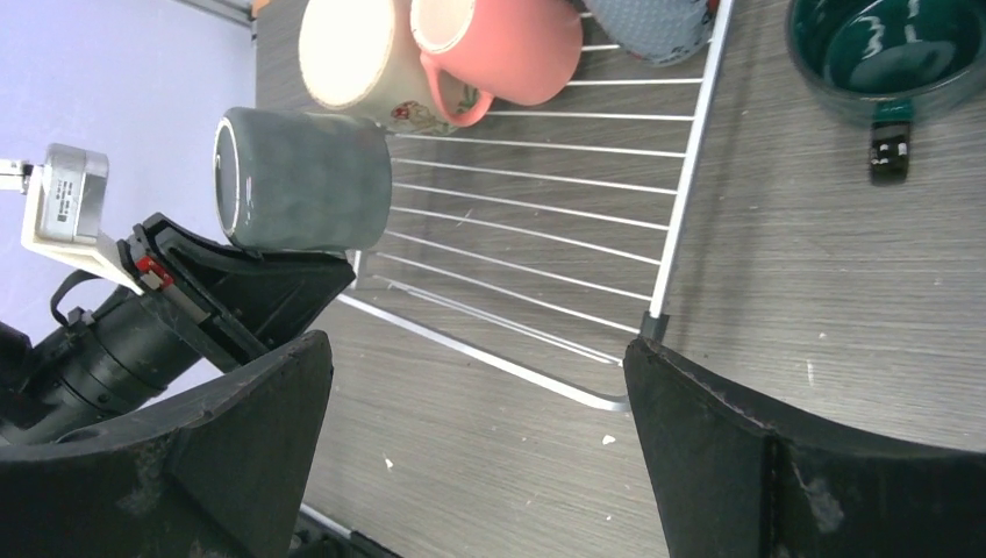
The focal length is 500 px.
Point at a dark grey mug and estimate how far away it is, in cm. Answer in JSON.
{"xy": [302, 163], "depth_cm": 29.2}
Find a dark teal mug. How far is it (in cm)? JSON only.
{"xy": [888, 55], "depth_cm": 28.6}
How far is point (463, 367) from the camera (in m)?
0.497
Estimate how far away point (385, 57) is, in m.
0.334
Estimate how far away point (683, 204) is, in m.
0.296
